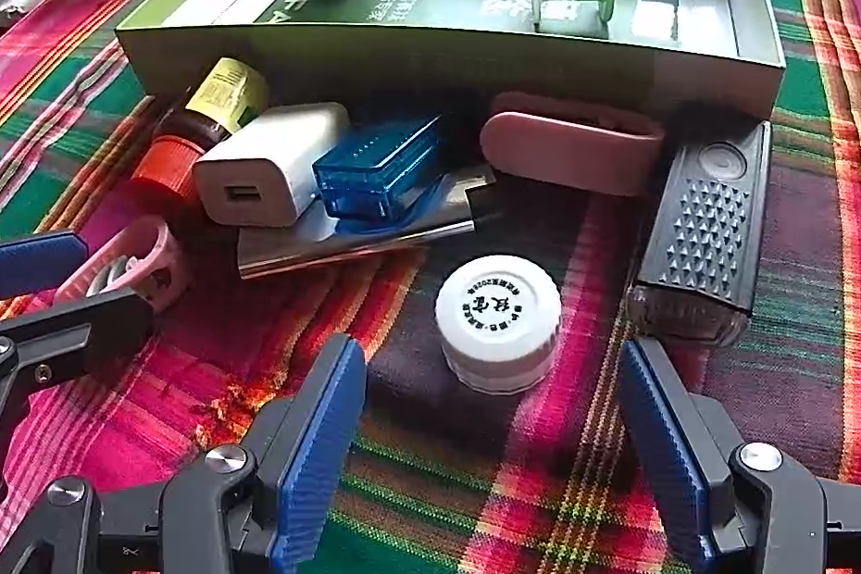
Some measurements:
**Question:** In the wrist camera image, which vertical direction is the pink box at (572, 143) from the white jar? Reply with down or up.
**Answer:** Up

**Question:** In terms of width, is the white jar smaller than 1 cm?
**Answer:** No

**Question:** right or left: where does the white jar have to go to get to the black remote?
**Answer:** Right

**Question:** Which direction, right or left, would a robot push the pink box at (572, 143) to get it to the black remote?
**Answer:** Right

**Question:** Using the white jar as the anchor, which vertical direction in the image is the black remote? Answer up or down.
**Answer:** Up

